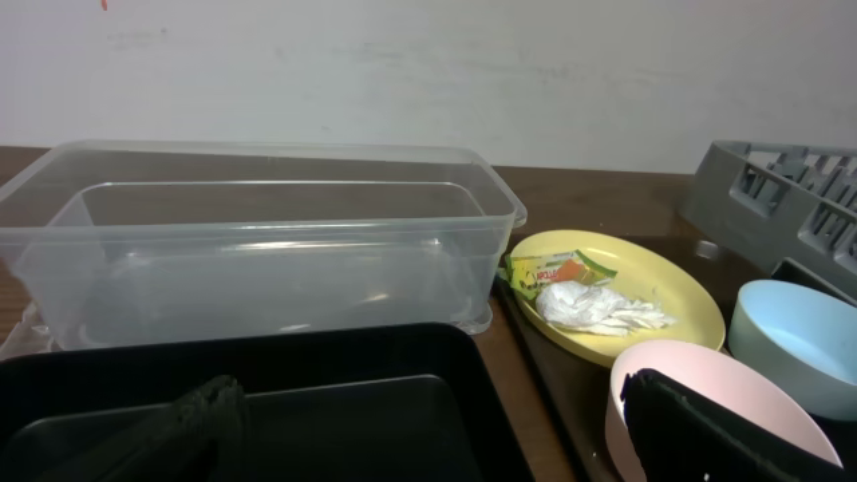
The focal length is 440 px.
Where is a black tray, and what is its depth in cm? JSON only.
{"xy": [372, 402], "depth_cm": 27.8}
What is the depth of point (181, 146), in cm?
34.2
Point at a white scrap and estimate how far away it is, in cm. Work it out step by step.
Pixel: (587, 308)
Opposite edges: (601, 333), (609, 290)
Span in the image = sqrt((609 - 601)**2 + (333 - 290)**2) = 44 px
Real span ~ 3.6 cm
Depth = focal length * real span / span in the image = 440 * 3.6 / 44 = 36.0 cm
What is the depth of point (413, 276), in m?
0.299
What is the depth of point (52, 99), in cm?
49.1
